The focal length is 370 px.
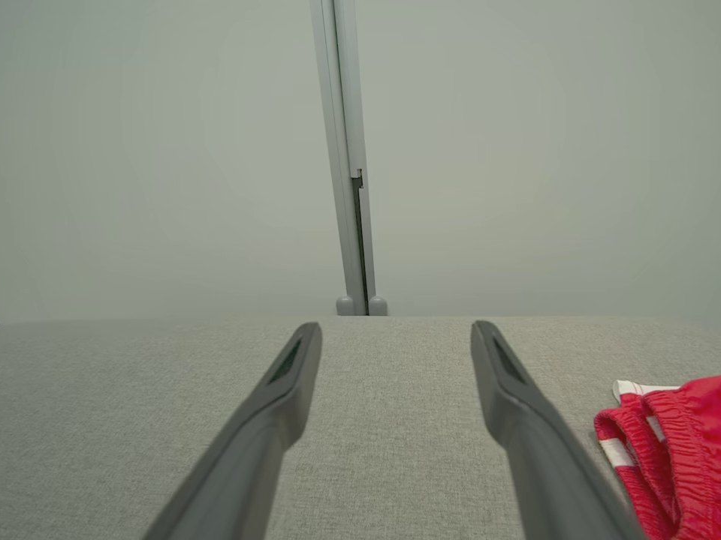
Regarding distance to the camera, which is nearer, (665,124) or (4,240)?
(665,124)

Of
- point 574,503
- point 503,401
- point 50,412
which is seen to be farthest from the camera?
point 50,412

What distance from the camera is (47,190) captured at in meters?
0.81

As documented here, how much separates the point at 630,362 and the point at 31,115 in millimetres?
1071

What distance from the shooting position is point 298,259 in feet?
2.58

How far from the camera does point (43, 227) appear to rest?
2.785 feet

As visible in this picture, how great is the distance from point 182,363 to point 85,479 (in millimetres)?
135

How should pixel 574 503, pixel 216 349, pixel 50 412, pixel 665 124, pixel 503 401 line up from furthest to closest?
pixel 665 124 > pixel 216 349 > pixel 50 412 > pixel 503 401 > pixel 574 503

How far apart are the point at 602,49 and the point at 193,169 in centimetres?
75.6

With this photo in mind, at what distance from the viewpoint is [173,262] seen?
83.4 centimetres

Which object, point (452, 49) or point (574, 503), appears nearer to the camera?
point (574, 503)

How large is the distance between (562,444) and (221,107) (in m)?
0.77

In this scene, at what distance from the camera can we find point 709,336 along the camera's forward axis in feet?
1.16

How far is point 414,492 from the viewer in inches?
8.66

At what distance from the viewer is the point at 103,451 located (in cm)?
27.8

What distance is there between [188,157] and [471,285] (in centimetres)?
61.4

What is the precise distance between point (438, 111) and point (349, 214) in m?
0.25

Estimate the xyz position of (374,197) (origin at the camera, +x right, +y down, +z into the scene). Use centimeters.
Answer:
(2.7, -13.9, 71.3)

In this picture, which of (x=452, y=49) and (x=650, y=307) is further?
(x=650, y=307)

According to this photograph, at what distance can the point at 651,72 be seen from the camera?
1.803ft

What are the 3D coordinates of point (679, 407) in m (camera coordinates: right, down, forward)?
(0.194, 0.084, 0.208)

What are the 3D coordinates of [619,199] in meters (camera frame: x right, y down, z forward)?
(0.469, -0.127, 0.631)

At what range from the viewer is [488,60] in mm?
591
